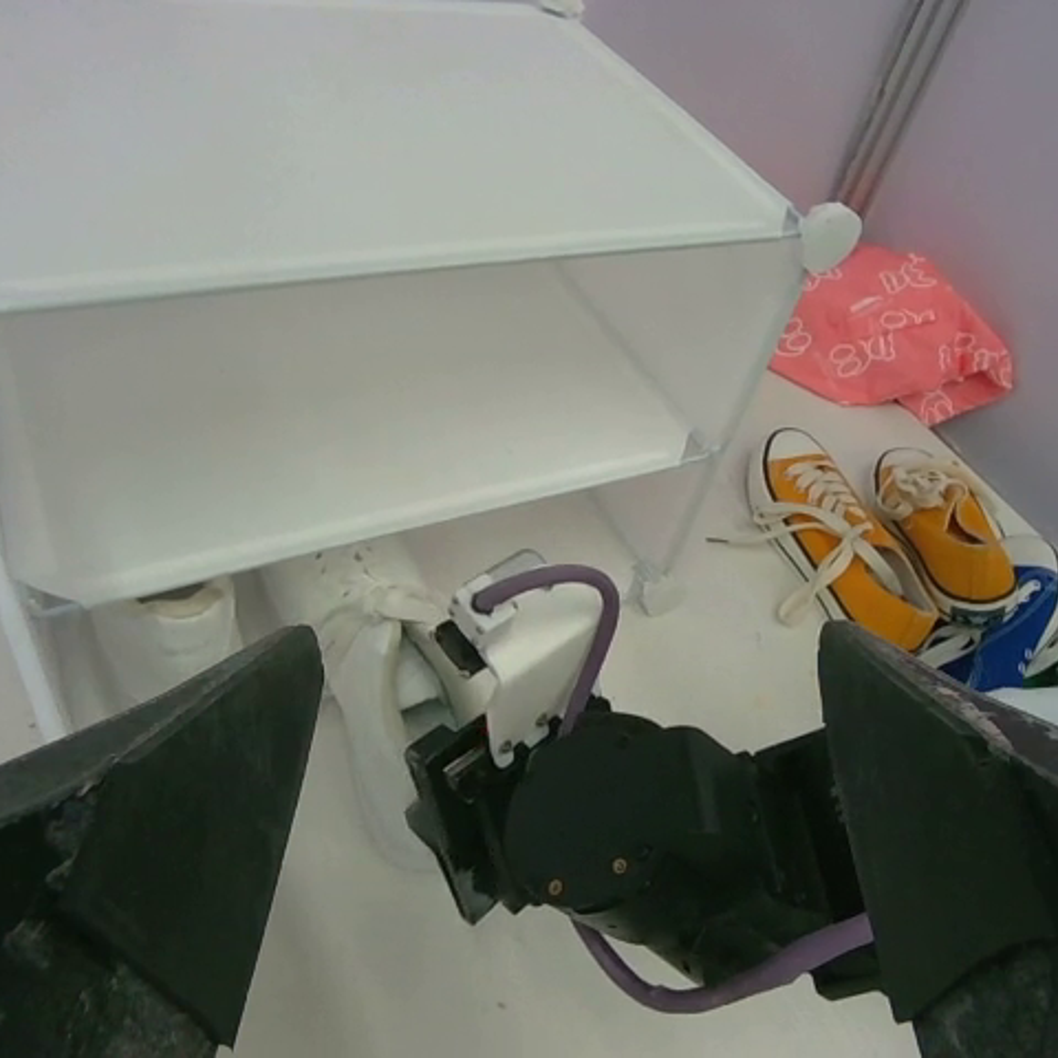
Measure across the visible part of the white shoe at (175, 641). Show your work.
Real size: about 7.8 cm
Opposite edges: (107, 658), (236, 626)
Size in pixels = sqrt((236 - 107)^2 + (658 - 626)^2) = 133 px
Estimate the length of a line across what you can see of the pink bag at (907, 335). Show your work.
Real size: about 16.0 cm
Opposite edges: (880, 401), (935, 269)
Size in pixels = sqrt((935 - 880)^2 + (401 - 269)^2) = 143 px
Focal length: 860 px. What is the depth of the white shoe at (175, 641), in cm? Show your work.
Distance = focal length * real size / size in pixels = 860 * 7.8 / 133 = 50.4 cm
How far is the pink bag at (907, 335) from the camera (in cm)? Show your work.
Distance = focal length * real size / size in pixels = 860 * 16.0 / 143 = 96.2 cm
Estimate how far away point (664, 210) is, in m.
0.42
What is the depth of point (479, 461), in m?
0.52
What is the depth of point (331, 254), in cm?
34.0
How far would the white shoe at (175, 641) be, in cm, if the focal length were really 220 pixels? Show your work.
Distance = focal length * real size / size in pixels = 220 * 7.8 / 133 = 12.9 cm
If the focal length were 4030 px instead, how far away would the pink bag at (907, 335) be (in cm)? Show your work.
Distance = focal length * real size / size in pixels = 4030 * 16.0 / 143 = 450.9 cm
